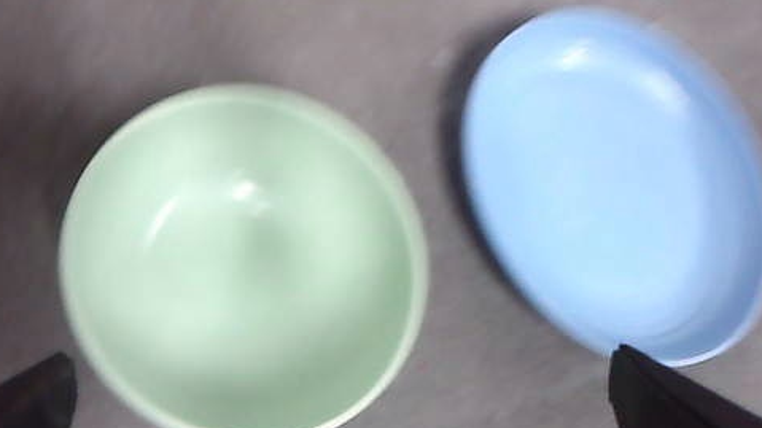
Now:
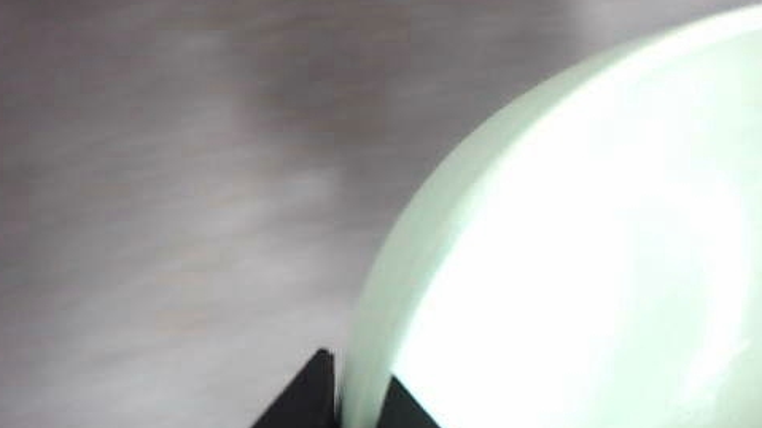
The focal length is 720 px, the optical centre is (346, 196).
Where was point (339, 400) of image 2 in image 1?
on the gripper
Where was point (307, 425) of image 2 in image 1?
on the gripper
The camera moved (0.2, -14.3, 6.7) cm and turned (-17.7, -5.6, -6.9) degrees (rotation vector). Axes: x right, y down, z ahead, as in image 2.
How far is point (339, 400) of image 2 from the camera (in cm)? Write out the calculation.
Same point in image 1: it moves with the camera, so can't triangulate
Depth ≈ 11.1 cm
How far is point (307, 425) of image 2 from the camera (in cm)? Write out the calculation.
Same point in image 1: it moves with the camera, so can't triangulate
Depth ≈ 9.4 cm
